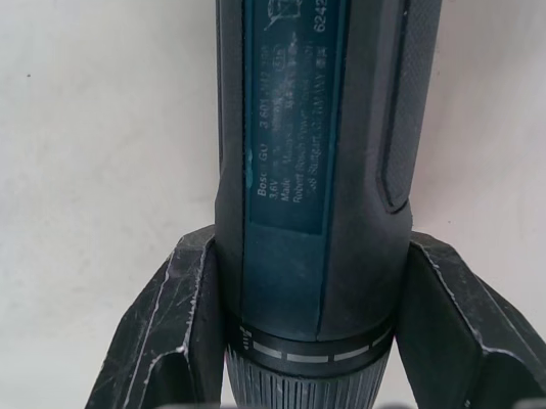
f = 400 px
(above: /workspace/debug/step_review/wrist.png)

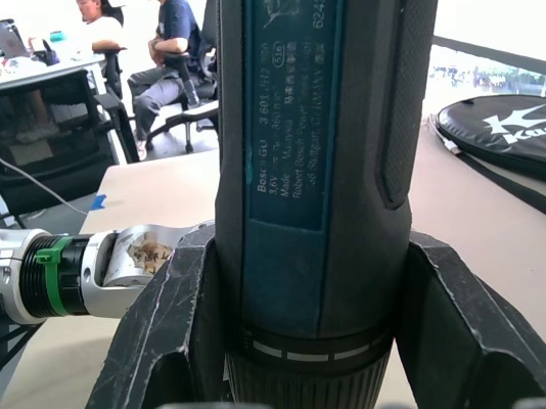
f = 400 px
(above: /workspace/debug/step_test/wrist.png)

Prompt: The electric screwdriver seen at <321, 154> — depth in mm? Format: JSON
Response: {"estimate_mm": 61}

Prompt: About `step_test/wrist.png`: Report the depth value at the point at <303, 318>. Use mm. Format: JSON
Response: {"estimate_mm": 72}

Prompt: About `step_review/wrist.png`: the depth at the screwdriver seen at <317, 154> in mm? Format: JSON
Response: {"estimate_mm": 63}

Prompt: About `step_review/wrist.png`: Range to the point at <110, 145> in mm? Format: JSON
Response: {"estimate_mm": 102}

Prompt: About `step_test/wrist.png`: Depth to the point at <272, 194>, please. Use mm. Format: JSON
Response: {"estimate_mm": 65}

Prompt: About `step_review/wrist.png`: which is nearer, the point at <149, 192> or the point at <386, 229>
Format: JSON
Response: {"estimate": "point at <386, 229>"}

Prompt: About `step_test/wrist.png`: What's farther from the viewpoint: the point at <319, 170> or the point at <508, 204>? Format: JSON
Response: {"estimate": "point at <508, 204>"}

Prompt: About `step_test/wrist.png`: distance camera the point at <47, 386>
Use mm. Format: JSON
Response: {"estimate_mm": 316}

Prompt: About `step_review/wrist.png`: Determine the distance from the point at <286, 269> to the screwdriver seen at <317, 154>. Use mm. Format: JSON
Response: {"estimate_mm": 21}

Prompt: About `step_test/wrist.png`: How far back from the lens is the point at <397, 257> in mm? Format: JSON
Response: {"estimate_mm": 73}

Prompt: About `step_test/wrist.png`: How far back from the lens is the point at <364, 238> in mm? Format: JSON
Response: {"estimate_mm": 66}

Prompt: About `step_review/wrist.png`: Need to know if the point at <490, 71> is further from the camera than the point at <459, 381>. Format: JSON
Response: {"estimate": true}

